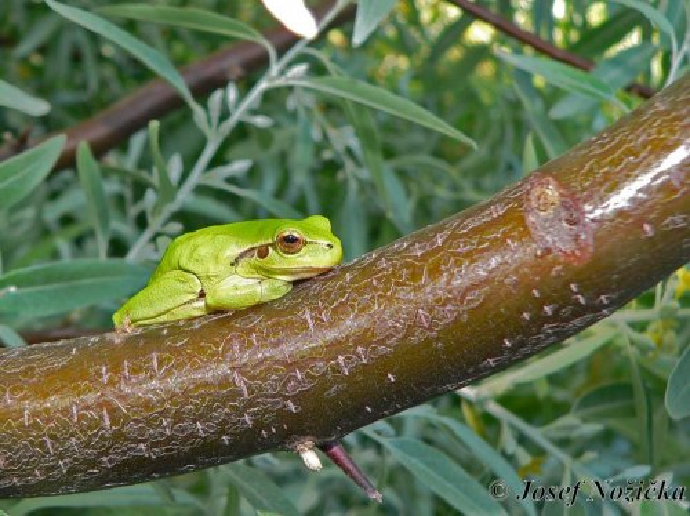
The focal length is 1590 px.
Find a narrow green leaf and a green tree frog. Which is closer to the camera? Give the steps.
Narrow green leaf: at (381, 102), depth ~ 31.3 cm
Green tree frog: at (232, 268), depth ~ 27.7 cm
Depths: 27.7 < 31.3
Answer: green tree frog
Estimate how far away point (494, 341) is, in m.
0.216
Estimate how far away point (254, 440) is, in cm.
23.1
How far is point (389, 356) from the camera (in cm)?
22.0
